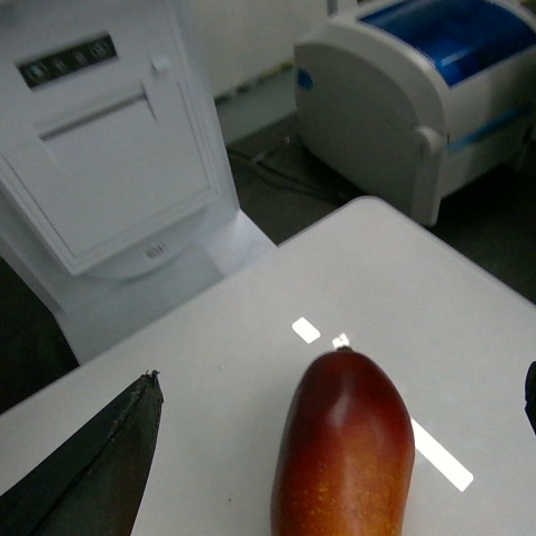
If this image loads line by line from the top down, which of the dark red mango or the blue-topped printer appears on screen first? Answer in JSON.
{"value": "the blue-topped printer"}
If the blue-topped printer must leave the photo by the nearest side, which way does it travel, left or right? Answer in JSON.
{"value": "right"}
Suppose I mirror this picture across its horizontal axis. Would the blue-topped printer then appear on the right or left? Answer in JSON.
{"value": "right"}
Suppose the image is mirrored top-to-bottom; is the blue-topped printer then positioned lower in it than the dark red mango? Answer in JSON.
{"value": "yes"}
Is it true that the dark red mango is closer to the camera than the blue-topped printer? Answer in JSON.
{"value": "yes"}
